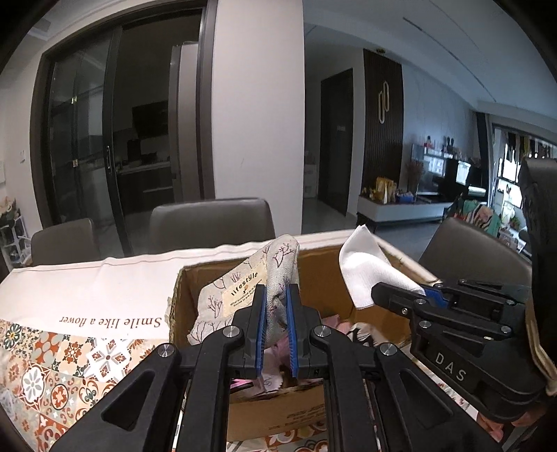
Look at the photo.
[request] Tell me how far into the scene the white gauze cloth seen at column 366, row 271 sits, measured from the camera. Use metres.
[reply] roughly 0.151 m
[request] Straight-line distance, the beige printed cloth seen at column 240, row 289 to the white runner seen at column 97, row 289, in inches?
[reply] roughly 18.2 in
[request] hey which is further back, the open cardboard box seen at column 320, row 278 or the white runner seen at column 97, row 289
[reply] the white runner
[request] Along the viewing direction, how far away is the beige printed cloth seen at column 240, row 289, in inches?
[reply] roughly 5.4 in
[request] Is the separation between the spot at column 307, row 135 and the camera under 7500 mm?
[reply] yes
